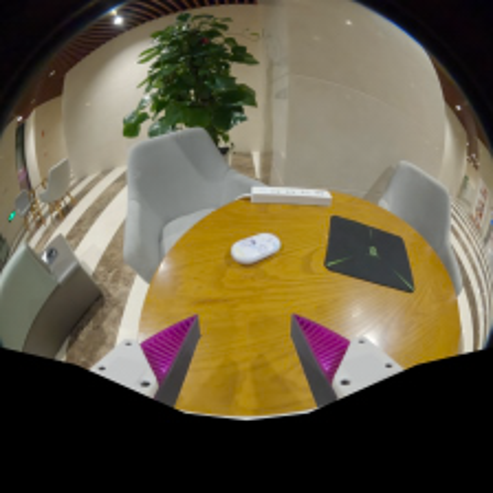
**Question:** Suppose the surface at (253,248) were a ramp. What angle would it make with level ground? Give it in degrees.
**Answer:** 9

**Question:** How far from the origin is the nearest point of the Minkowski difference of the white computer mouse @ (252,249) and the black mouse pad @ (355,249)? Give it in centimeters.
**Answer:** 9.7

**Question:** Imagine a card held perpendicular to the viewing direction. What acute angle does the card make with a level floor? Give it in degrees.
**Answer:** 46

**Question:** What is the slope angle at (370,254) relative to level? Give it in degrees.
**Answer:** 1

